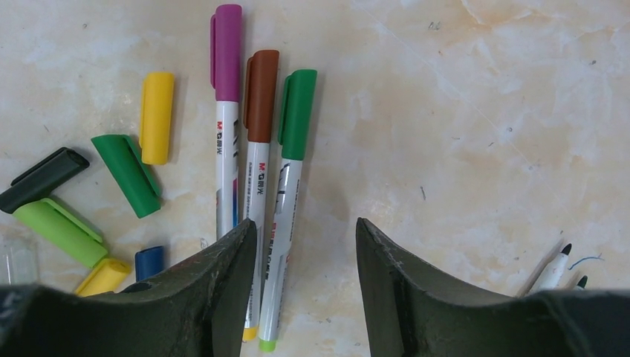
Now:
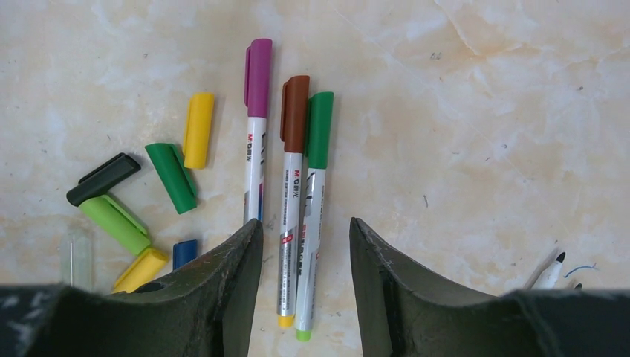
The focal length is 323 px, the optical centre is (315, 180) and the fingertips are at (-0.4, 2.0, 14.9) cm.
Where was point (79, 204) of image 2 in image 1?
[13, 211]
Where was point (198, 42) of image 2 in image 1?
[151, 9]
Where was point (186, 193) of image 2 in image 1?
[147, 193]
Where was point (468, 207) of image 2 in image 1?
[469, 198]
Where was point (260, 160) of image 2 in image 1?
[233, 152]
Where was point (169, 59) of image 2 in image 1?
[115, 31]
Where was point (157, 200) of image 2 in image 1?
[112, 202]
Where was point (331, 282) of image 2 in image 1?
[320, 286]
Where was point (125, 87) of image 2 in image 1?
[62, 66]
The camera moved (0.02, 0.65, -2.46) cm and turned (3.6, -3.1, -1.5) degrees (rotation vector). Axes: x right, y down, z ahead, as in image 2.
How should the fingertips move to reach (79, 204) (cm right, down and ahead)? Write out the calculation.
In image 1: (13, 211)
Lens distortion: small
Corrected for the turn = (13, 211) rotated by (-3.6, 3.1, 1.5) degrees = (41, 222)
Parallax in x = 41 - 79 = -38 px
Pixels from centre = 41 - 315 = -274 px
Depth = (focal length * move right - pixels from centre * move ahead) / parallax = (323 * 0.02 - (-274) * (-2.46)) / (-38) = (6.46 - 674.04) / (-38) = -667.58 / (-38) = 17.6 cm
Right of the camera: about -13.1 cm
Down from the camera: about 1.3 cm
Offset = (right, down, depth) - fingertips = (-13.1, 1.3, 17.6) - (-0.4, 2.0, 14.9) = (-12.7, -0.7, 2.7) cm
Between the fingers? no
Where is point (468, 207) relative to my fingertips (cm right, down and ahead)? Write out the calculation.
In image 1: (469, 198)
Lens distortion: small
Corrected for the turn = (469, 198) rotated by (-3.6, 3.1, 1.5) degrees = (491, 224)
Parallax in x = 491 - 468 = 23 px
Pixels from centre = 491 - 315 = 176 px
Depth = (focal length * move right - pixels from centre * move ahead) / parallax = (323 * 0.02 - 176 * (-2.46)) / 23 = (6.46 - (-432.96)) / 23 = 439.42 / 23 = 19.1 cm
Right of the camera = (x - centre x) * depth / focal length = (468 - 315) * 19.1 / 323 = 9.0 cm
Down from the camera = (y - centre y) * depth / focal length = (207 - 180) * 19.1 / 323 = 1.6 cm
Offset = (right, down, depth) - fingertips = (9.0, 1.6, 19.1) - (-0.4, 2.0, 14.9) = (9.4, -0.4, 4.2) cm
Between the fingers? no
